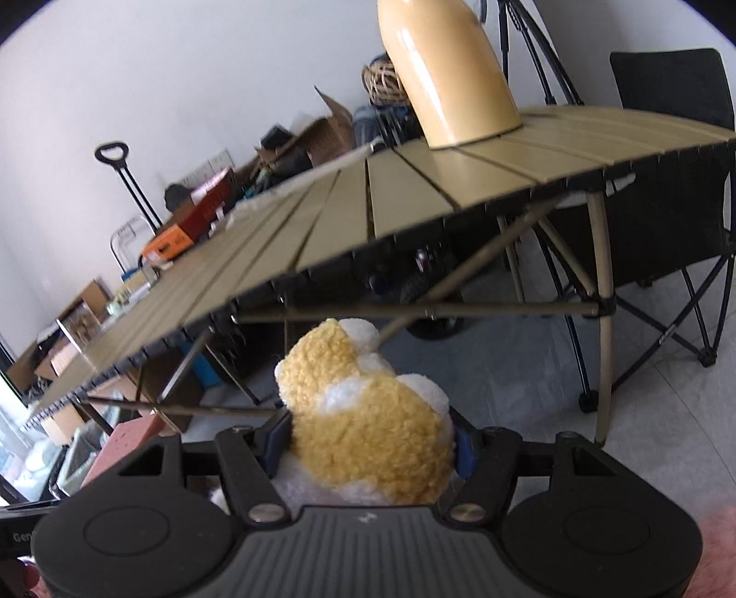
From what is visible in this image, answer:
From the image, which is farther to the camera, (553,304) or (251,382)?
(251,382)

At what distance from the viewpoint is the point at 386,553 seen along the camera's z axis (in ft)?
0.15

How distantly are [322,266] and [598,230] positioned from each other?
27.8 cm

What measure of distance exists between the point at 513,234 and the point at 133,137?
155.5 cm

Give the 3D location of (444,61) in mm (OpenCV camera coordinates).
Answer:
(92, -332, 315)

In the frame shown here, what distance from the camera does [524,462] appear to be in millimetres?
84

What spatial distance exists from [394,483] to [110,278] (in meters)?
1.89

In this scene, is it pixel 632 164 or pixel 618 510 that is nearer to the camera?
pixel 618 510

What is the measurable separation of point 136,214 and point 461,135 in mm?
1478

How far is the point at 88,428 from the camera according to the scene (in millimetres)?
654

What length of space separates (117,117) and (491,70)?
153.2 centimetres

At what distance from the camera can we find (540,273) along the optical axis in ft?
3.05

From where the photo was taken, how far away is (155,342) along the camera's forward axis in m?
0.27

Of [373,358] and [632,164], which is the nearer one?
[373,358]

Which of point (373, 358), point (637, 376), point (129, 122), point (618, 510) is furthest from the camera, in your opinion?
point (129, 122)

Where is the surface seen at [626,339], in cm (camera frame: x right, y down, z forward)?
(58.4, 1.7, 61.8)

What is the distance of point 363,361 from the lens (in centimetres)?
13.1

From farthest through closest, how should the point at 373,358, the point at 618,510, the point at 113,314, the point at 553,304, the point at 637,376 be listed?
1. the point at 113,314
2. the point at 637,376
3. the point at 553,304
4. the point at 373,358
5. the point at 618,510

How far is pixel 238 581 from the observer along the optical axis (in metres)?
0.04

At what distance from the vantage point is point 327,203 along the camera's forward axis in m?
0.40

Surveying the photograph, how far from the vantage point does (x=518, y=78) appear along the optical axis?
936mm

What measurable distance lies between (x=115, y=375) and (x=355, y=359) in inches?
12.22

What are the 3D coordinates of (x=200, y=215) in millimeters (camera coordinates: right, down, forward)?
(-473, -326, 834)
